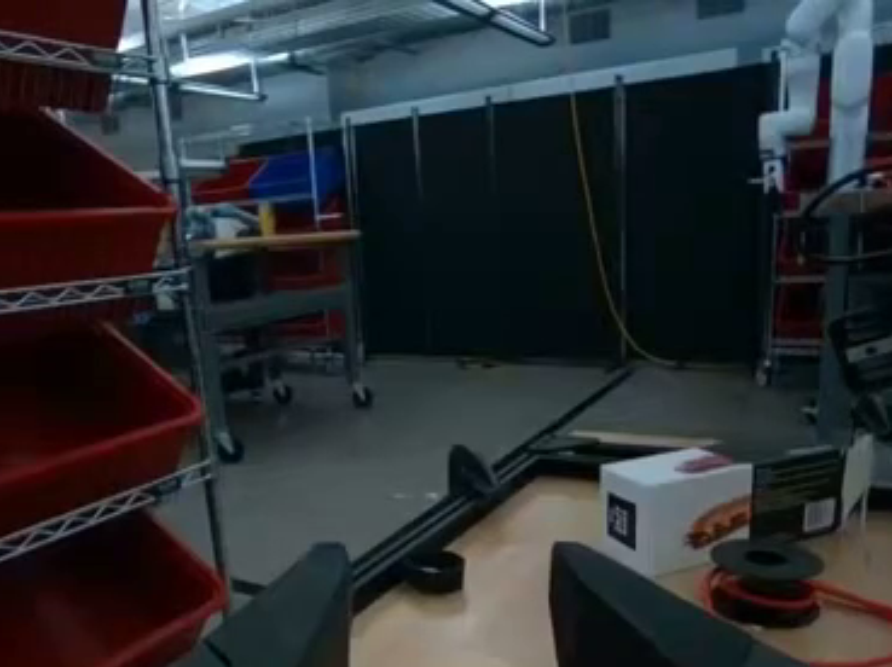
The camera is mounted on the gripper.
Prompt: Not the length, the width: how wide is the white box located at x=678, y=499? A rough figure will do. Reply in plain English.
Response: The estimated width of the white box located at x=678, y=499 is 106 mm.

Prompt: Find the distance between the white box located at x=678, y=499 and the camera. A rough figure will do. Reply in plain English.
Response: The white box located at x=678, y=499 is at a depth of 555 mm.

